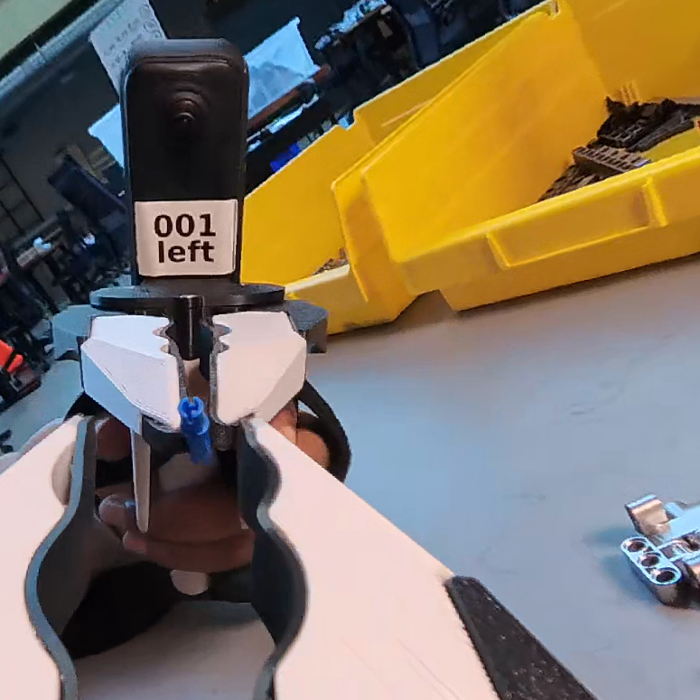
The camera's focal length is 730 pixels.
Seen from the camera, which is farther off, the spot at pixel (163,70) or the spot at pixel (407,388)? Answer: The spot at pixel (407,388), it's more distant.
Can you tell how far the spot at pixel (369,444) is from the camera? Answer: 39.1 cm.
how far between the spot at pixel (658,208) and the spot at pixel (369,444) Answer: Approximately 16.0 cm.
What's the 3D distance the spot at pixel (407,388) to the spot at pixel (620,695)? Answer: It's about 24.5 cm.
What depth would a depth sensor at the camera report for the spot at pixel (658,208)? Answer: The depth is 38.3 cm.
